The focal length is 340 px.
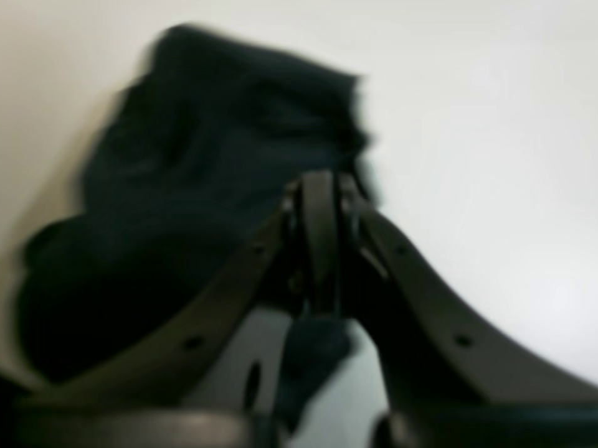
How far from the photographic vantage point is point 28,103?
277 millimetres

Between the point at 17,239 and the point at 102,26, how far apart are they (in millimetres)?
186

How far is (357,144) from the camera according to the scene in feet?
0.76

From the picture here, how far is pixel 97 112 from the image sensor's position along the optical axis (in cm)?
27.0

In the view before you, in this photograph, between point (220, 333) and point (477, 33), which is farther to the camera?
point (477, 33)

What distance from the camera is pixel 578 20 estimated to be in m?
0.26

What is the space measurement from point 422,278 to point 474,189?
180 mm

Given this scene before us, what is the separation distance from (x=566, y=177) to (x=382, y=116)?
135 mm

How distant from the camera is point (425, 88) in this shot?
24.8cm

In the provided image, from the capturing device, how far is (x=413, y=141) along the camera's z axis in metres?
0.23

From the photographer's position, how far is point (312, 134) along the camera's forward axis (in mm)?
230

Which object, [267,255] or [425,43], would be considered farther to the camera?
[425,43]

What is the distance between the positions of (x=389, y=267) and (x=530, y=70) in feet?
0.88

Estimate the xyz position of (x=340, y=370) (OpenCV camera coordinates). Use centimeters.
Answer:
(2.3, 7.9, 18.3)

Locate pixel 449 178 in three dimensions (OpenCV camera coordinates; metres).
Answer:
(0.103, -0.031, 0.224)

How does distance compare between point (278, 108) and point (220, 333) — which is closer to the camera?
point (220, 333)

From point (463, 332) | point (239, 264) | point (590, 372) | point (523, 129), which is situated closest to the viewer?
point (463, 332)

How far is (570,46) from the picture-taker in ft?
0.83

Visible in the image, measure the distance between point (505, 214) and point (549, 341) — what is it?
8.1cm

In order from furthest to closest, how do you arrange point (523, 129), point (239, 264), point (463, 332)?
point (523, 129)
point (239, 264)
point (463, 332)

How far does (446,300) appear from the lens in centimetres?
6.4

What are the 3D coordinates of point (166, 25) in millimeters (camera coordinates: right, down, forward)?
(-108, -164, 293)

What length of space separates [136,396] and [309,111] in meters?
0.21
